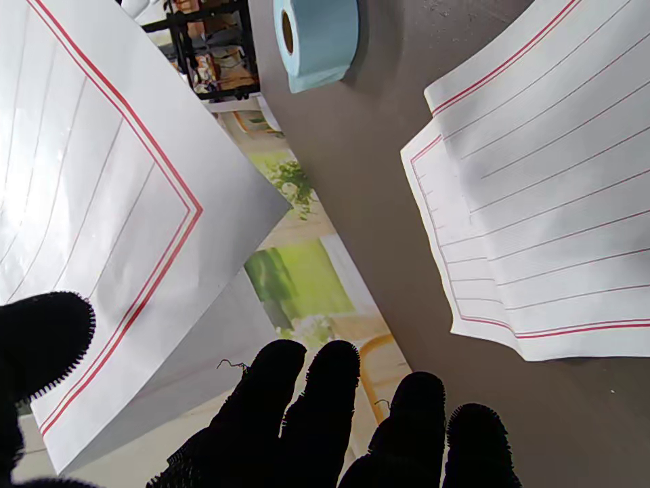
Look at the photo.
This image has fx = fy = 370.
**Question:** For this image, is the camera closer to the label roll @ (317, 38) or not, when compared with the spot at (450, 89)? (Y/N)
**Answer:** N

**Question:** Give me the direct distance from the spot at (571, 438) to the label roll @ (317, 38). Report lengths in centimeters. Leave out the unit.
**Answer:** 38.5

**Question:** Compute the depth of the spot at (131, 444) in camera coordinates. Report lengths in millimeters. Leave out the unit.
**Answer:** 372

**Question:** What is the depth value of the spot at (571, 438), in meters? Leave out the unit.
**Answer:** 0.250

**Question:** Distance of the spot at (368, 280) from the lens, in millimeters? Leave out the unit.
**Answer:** 570

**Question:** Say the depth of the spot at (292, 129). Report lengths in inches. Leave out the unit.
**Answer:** 30.7

